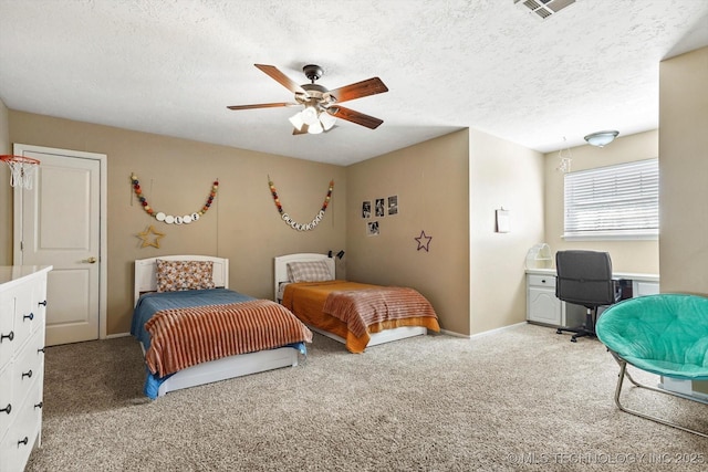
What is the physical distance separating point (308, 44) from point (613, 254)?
4.43m

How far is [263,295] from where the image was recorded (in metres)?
5.05

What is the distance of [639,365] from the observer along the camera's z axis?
6.66 ft

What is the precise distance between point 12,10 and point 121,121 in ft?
6.20

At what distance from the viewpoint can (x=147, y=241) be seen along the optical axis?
13.9 ft

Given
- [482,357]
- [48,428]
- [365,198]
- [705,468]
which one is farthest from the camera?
[365,198]

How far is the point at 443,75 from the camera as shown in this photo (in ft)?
9.25

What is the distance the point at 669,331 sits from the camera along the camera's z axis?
2.34m

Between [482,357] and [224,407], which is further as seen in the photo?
[482,357]

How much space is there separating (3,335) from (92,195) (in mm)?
3205

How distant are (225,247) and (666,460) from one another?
180 inches

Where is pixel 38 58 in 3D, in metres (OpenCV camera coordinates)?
(-2.30, -1.30, 2.56)

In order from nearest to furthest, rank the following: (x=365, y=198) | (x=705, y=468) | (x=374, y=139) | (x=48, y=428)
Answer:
(x=705, y=468)
(x=48, y=428)
(x=374, y=139)
(x=365, y=198)

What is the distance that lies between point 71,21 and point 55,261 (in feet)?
8.72

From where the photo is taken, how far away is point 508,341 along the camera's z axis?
3.93m

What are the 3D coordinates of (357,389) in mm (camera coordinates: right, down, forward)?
(29, 1151, 2637)

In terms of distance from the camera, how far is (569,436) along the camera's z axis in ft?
6.55

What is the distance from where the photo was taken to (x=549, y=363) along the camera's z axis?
3.21m

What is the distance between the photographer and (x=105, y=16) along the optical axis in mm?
2090

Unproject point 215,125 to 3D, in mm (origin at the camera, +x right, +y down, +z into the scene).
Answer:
(-1564, -1246, 3967)

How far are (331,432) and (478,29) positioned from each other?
2.61 meters

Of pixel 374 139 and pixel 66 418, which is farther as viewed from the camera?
pixel 374 139

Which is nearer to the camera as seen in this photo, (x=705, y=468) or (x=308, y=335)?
(x=705, y=468)
